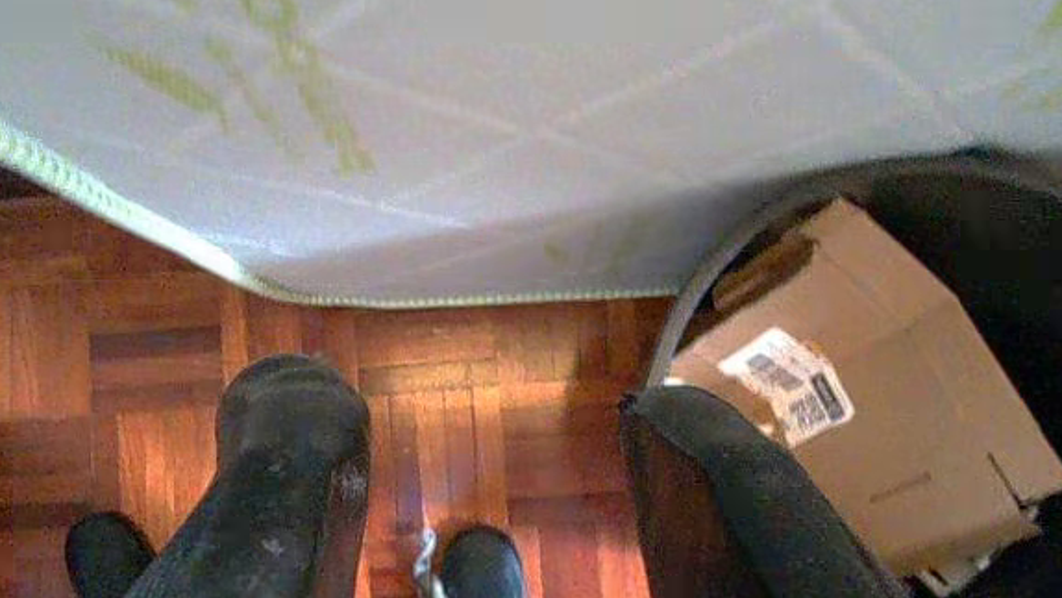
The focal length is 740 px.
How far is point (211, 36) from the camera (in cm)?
20.0
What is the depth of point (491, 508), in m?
0.633
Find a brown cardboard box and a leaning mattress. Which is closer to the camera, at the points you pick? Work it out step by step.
Brown cardboard box: pixel (866, 387), depth ≈ 43.3 cm
Leaning mattress: pixel (506, 91), depth ≈ 24.0 cm
Depths: 24.0 < 43.3
Answer: leaning mattress
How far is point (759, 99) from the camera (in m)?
0.256
